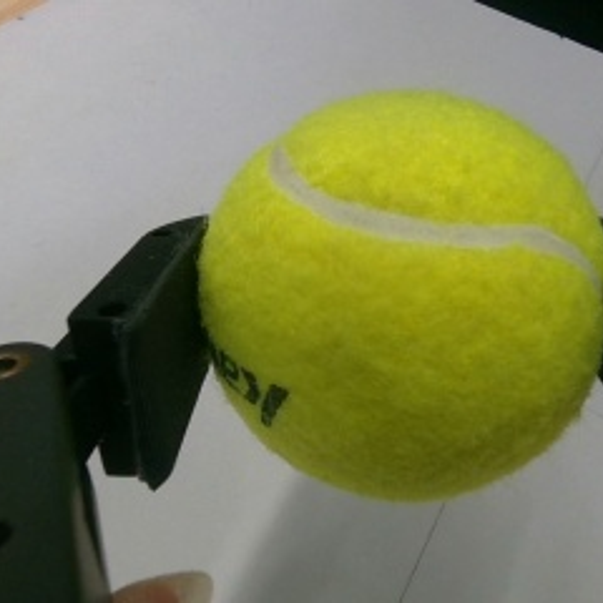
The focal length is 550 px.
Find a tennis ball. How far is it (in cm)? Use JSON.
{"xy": [408, 267], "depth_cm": 7.2}
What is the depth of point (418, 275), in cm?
7.2
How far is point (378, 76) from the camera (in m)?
0.30
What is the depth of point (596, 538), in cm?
17.4
